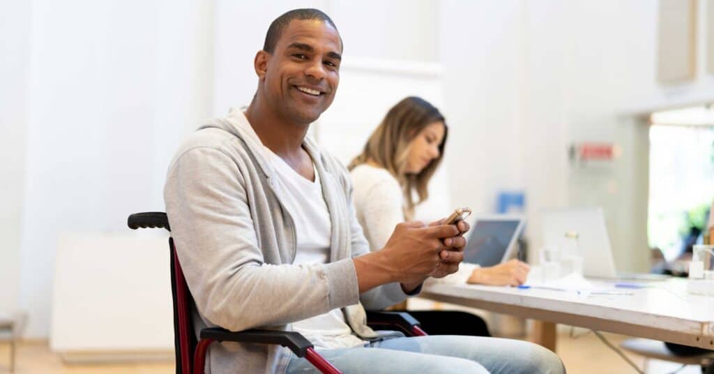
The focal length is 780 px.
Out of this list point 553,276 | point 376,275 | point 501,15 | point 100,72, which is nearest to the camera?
point 376,275

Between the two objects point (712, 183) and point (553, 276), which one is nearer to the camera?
point (553, 276)

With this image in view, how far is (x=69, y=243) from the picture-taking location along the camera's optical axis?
491cm

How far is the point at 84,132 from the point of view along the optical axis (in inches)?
229

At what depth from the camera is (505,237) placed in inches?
112

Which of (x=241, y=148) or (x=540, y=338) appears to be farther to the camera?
(x=540, y=338)

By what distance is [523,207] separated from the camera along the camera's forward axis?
6793 mm

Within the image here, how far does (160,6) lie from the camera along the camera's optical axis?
595 centimetres

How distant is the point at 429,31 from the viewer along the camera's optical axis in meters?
6.66

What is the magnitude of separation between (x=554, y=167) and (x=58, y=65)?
4135 mm

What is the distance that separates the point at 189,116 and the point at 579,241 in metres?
3.84

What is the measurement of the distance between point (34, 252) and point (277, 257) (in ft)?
15.2

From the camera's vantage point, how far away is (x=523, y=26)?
7.00 meters

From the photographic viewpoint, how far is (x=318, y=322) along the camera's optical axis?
176cm

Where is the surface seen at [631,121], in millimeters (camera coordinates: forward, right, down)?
(6965, 2455, -590)

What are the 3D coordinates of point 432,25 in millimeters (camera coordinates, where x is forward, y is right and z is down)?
(6641, 645, -1377)

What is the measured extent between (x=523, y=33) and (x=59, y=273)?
14.5 ft

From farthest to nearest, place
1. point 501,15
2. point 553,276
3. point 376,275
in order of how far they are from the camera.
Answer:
point 501,15, point 553,276, point 376,275

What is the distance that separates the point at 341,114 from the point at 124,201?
1.86 meters

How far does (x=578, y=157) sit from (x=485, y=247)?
4.19 m

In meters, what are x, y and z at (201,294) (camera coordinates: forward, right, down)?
(1.49, -0.30, 0.21)

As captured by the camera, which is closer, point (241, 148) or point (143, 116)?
point (241, 148)

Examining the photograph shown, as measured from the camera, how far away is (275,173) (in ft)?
5.60
